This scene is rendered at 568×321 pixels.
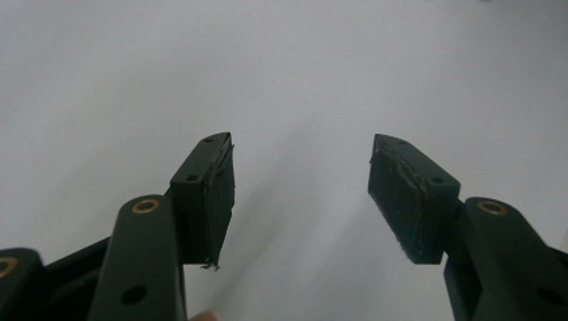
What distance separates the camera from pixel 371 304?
0.448ft

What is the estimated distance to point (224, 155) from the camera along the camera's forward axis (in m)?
0.096

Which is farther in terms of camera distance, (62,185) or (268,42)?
(268,42)

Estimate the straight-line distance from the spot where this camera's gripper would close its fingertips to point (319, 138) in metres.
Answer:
0.053

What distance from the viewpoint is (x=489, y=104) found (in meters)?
0.176

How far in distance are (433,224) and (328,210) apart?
73mm

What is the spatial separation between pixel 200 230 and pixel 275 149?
0.082m

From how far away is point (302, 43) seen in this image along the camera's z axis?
0.174 meters

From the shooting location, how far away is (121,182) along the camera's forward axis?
5.54 inches

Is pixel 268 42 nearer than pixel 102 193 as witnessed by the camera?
No

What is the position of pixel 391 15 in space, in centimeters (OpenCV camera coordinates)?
(7.0, -9.4, 18.7)

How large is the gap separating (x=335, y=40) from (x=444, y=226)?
0.445 feet

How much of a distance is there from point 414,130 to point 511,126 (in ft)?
0.204

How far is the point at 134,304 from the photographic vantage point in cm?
4.8

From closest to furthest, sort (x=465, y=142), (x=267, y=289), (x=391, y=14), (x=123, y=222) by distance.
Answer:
(x=123, y=222), (x=267, y=289), (x=465, y=142), (x=391, y=14)

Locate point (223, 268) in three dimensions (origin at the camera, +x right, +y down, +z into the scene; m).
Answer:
(-0.028, 0.050, 0.135)

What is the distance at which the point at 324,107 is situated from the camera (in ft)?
0.538

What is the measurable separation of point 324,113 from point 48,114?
0.471ft

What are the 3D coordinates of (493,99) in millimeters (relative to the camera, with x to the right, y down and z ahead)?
(129, -38, 177)

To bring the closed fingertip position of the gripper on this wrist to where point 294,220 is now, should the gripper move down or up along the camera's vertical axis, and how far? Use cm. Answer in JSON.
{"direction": "down", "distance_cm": 3.4}

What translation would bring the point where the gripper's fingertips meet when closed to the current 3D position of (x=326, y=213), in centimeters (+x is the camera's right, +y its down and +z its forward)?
(1.7, 3.1, 3.9)

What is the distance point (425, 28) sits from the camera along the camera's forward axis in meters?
0.187

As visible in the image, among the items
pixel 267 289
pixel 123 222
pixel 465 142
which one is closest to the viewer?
pixel 123 222

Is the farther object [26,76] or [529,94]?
[529,94]

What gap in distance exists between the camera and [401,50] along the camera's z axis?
18.0 cm

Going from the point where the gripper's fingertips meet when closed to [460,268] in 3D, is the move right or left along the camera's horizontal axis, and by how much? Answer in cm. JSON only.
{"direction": "right", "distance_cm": 3.8}

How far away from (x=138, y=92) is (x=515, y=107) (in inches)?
8.69
